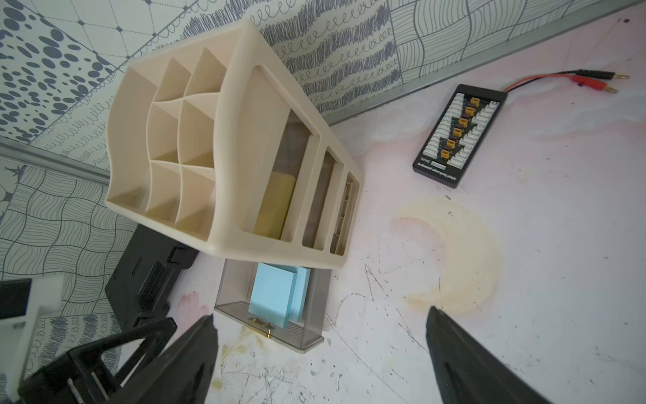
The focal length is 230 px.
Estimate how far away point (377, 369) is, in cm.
31.0
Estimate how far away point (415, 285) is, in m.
0.318
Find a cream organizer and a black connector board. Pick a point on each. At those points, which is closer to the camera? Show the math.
Cream organizer: at (236, 174), depth ≈ 15.8 cm
Black connector board: at (456, 136), depth ≈ 33.2 cm
Compare the depths: 15.8 < 33.2
Answer: cream organizer
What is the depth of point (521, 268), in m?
0.273
